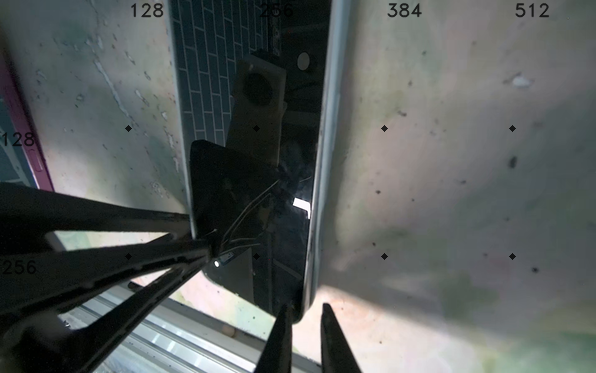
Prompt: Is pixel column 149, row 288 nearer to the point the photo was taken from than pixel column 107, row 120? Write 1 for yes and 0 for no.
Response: 1

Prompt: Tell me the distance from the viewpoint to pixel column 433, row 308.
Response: From the lens, pixel column 433, row 308 is about 3.7 in away.

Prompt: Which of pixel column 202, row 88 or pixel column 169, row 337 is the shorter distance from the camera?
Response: In this photo, of pixel column 202, row 88 and pixel column 169, row 337, the one closer to the camera is pixel column 202, row 88.

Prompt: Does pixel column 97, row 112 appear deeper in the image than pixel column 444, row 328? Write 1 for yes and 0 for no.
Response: 1

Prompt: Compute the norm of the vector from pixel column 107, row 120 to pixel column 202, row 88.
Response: The distance separating pixel column 107, row 120 and pixel column 202, row 88 is roughly 3.7 in.

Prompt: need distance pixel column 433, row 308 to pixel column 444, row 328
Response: The distance of pixel column 433, row 308 from pixel column 444, row 328 is about 0.4 in.

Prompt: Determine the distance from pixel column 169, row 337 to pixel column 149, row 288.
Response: Measured point to point, pixel column 169, row 337 and pixel column 149, row 288 are 5.2 in apart.

